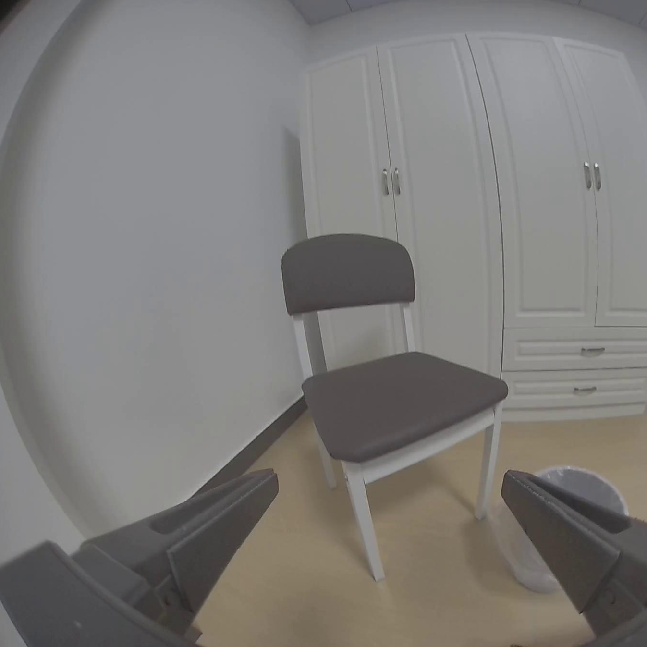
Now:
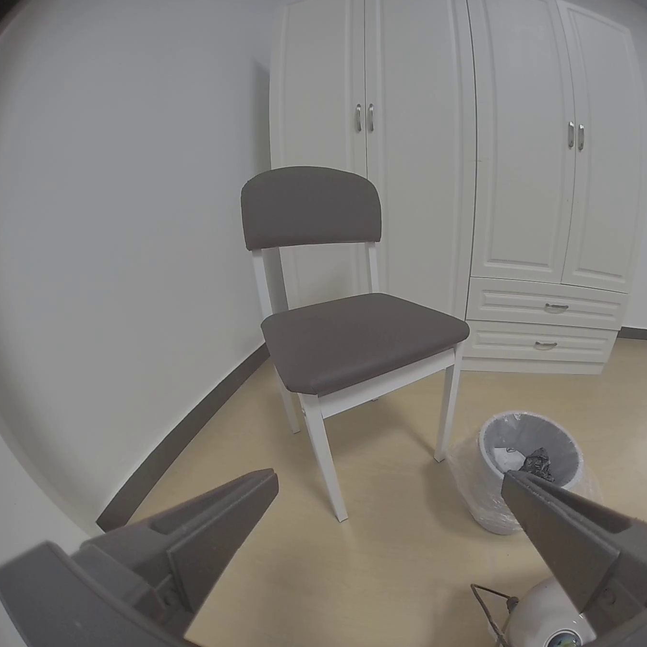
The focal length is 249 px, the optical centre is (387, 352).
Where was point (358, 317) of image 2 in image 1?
[397, 379]
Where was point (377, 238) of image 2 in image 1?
[411, 298]
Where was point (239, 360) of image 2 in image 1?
[278, 414]
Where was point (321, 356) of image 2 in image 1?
[363, 422]
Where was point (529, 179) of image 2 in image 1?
[552, 226]
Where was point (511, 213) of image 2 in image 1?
[538, 261]
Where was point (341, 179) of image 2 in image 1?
[374, 245]
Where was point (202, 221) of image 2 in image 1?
[245, 283]
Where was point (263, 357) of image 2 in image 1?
[300, 410]
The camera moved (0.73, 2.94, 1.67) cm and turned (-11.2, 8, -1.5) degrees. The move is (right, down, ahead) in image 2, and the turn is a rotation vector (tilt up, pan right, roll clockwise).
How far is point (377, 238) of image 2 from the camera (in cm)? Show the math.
Same point in image 1: (411, 298)
Lens distortion: too large to triangulate
Estimated depth ≈ 70.7 cm
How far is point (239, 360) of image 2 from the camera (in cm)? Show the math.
Same point in image 1: (278, 414)
Lens distortion: too large to triangulate
Estimated depth ≈ 104.7 cm
